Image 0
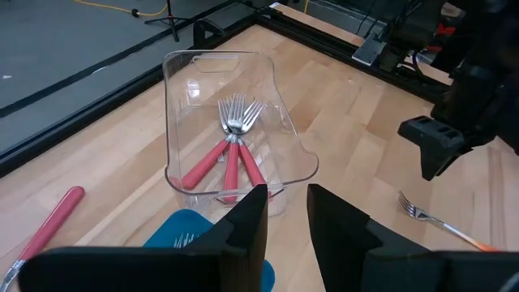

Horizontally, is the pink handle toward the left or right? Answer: left
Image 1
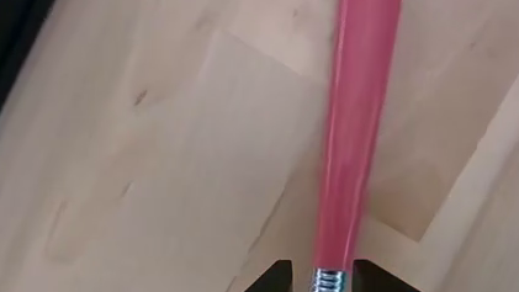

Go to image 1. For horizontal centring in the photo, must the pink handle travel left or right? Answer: left
